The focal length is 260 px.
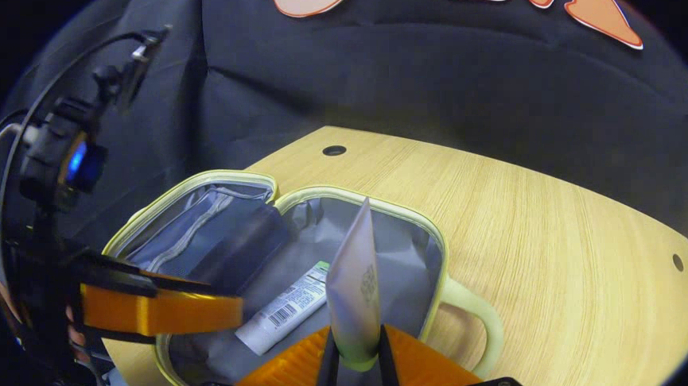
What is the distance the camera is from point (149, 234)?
300 mm

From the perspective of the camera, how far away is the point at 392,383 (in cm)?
7.0

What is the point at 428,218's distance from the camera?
25.0 centimetres

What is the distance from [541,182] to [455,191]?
199 millimetres

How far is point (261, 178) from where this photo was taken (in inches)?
13.83

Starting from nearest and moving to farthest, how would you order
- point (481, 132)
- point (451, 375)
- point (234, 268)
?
point (451, 375) < point (234, 268) < point (481, 132)

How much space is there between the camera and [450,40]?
33.6 cm

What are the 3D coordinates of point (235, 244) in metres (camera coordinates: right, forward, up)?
(-0.118, 0.251, -0.060)

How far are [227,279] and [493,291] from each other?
0.977 feet

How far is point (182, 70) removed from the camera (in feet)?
2.075

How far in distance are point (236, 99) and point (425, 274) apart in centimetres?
76.6

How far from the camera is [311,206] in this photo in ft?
1.066

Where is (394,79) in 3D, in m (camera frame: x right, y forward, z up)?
(0.097, 0.460, 0.264)

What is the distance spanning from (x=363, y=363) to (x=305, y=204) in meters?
0.238

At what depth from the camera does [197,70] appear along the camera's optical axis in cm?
67.9

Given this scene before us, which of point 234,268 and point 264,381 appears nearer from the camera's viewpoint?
point 264,381

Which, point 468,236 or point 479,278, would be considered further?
point 468,236
